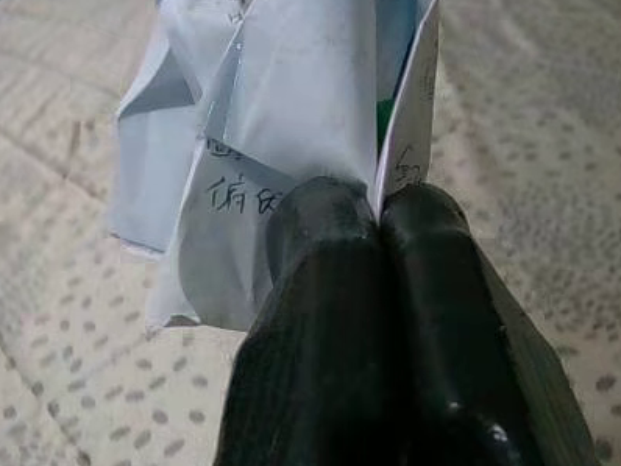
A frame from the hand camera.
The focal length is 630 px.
Measured from the camera, the closer of the point at 498,89 and the point at 514,21 is the point at 498,89.
Between the point at 528,49 and the point at 220,38, the one that comes first in depth is the point at 220,38.
The distance from the camera to the point at 269,139 comes out to 0.112 meters.
The distance between the lens and the point at 39,460 is 0.267 meters.
The direct distance between the point at 498,89 and the point at 269,139 works out to 0.369 meters.
The distance from the camera to the point at 60,412 is 0.285 meters.
The distance of the point at 514,21 from the point at 528,49 is about 0.067 meters.
